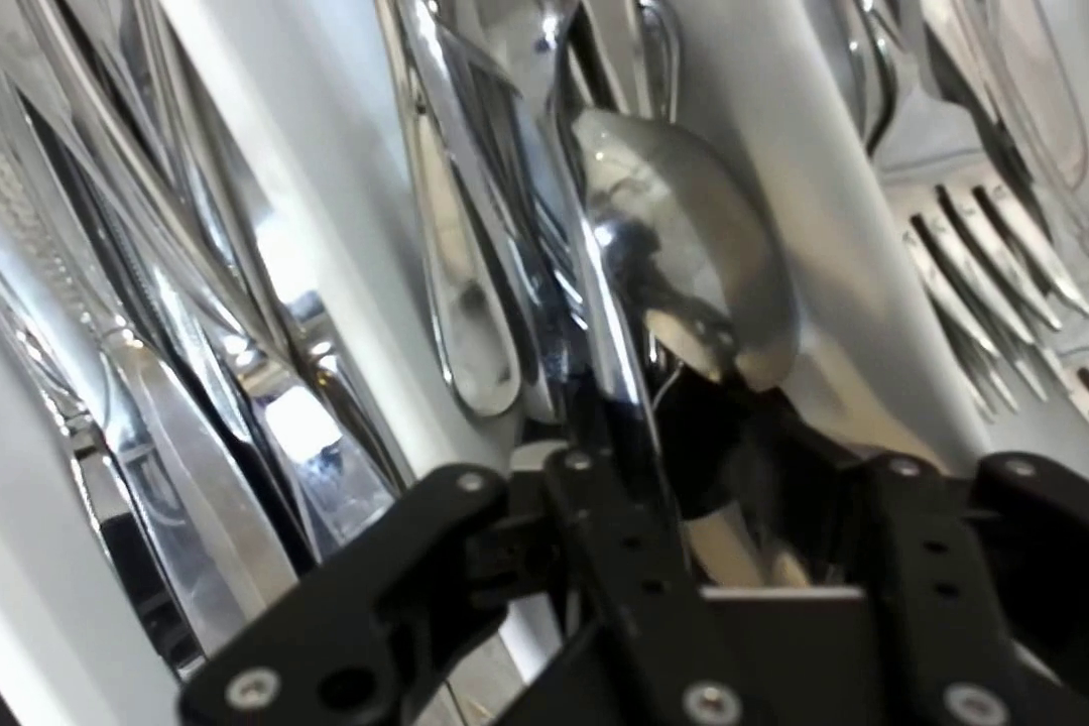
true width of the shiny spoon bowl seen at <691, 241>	1.3 inches
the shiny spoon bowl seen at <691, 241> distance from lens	5.6 inches
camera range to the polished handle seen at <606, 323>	5.7 inches
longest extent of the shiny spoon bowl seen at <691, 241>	2.5 inches
